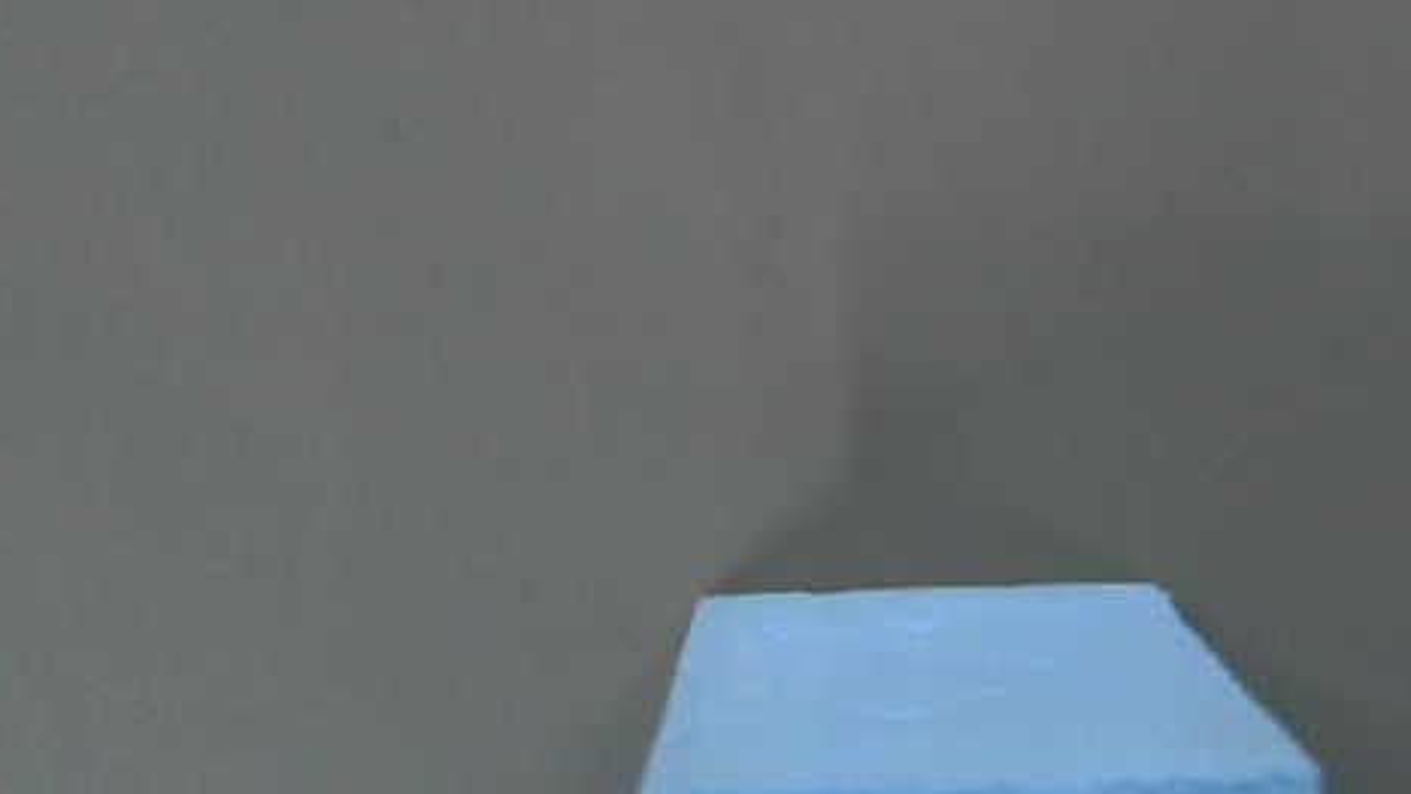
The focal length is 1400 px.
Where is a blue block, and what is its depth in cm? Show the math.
Location: (1034, 762)
Edge pixels: (649, 763), (1309, 763)
Span in the image = 1309 - 649 = 660 px
Actual span ≈ 6.0 cm
Depth = focal length * actual span / span in the image = 1400 * 6.0 / 660 = 12.7 cm
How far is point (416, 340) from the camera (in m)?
0.188
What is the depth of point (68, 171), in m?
0.188
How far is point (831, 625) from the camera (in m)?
0.172
